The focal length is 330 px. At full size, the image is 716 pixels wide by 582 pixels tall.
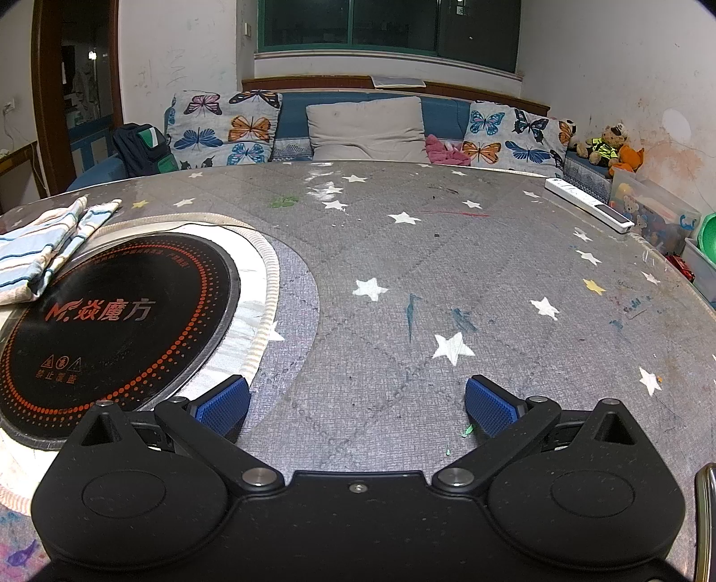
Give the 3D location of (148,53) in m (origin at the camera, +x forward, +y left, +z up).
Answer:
(1.279, 1.221, 1.429)

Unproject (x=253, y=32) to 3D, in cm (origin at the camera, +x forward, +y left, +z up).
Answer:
(166.3, 69.8, 178.6)

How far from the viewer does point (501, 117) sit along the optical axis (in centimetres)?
149.6

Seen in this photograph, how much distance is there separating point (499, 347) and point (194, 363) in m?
0.164

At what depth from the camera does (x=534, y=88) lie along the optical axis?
191.7 centimetres

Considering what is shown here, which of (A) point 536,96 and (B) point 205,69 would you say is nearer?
(B) point 205,69

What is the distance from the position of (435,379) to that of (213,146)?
1657mm

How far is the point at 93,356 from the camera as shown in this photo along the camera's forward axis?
0.153 metres

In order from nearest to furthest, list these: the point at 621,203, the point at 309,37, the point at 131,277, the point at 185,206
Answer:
the point at 131,277
the point at 185,206
the point at 621,203
the point at 309,37

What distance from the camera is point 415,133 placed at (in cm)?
153.4

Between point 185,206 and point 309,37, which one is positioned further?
point 309,37

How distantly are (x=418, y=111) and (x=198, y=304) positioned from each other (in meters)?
1.685

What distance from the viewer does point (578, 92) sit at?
4.794 ft

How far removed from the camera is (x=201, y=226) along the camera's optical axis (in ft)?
0.936

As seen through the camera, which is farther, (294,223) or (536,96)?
(536,96)

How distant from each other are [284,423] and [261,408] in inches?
0.55

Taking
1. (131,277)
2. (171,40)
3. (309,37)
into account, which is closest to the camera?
(131,277)

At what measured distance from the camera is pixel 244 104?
1392 millimetres

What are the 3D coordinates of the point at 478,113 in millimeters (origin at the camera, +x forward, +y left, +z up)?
(1531, -650, 984)

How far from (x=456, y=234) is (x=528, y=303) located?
0.101m

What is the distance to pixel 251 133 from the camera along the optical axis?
4.776 feet

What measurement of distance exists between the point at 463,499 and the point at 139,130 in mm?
1617

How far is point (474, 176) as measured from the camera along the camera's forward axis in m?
0.448
